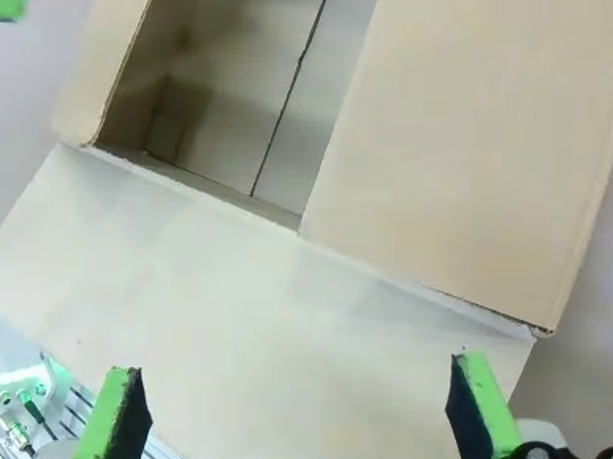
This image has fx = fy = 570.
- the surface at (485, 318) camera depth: 251 mm.
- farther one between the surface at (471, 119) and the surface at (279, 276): The surface at (279, 276).
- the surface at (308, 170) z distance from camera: 404 mm.
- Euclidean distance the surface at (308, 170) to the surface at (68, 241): 172 mm.
